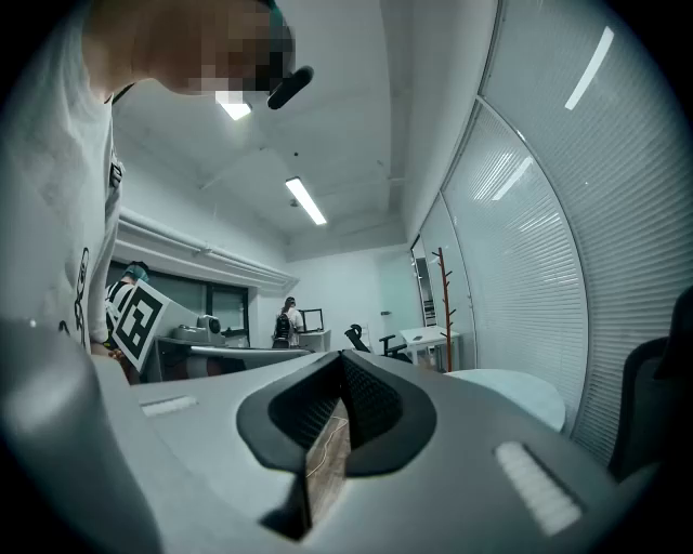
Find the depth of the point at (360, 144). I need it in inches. About 79.1 in from the camera.
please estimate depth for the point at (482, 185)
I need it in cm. It's roughly 94.0 cm from the lens.
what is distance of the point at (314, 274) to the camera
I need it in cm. Depth: 407.4 cm.
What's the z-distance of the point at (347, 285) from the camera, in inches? Somewhere near 150.4 in.
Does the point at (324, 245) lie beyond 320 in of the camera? No.
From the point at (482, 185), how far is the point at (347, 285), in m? I'd say 3.196 m.
